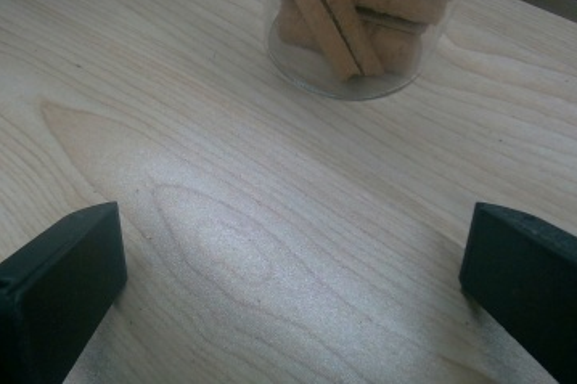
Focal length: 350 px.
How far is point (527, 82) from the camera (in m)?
0.138
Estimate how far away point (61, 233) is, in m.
0.067
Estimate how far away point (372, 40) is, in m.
0.113
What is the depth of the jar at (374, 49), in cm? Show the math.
True span ≈ 5.9 cm
Edge pixels: (267, 49), (433, 49)
Span in the image = 433 − 267 = 166 px
Depth = focal length × true span / span in the image = 350 × 5.9 / 166 = 12.4 cm
